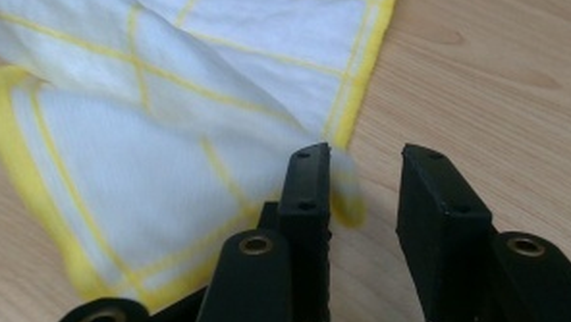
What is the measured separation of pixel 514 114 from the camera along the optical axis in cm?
18.0

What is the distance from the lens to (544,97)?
186 mm

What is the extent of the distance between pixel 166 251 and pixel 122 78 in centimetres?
7.4

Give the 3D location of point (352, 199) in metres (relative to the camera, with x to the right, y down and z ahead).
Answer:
(0.025, 0.014, 0.156)

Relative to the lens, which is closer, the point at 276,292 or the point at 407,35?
the point at 276,292

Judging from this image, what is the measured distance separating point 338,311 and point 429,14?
6.29 inches

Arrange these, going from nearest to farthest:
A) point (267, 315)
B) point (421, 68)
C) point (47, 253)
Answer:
point (267, 315)
point (47, 253)
point (421, 68)

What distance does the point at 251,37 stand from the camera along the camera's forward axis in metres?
0.203

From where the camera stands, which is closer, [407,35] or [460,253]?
[460,253]

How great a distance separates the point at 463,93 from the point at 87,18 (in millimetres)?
159

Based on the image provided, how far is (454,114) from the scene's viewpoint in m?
0.180

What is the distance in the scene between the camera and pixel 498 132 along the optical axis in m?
0.176

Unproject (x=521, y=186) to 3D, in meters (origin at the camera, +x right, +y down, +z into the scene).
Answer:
(0.096, 0.010, 0.162)

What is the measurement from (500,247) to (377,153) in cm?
10.4

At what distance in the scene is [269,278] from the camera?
0.063 metres

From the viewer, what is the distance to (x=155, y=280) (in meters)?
0.113

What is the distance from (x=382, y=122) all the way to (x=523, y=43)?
0.312 feet

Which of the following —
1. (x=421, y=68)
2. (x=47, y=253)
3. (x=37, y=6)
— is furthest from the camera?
(x=421, y=68)

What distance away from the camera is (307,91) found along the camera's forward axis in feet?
0.606

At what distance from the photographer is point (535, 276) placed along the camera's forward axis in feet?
0.199

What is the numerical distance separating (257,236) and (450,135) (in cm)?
12.9

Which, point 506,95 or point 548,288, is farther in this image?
point 506,95

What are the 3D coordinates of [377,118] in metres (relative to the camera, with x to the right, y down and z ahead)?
(0.040, -0.018, 0.179)
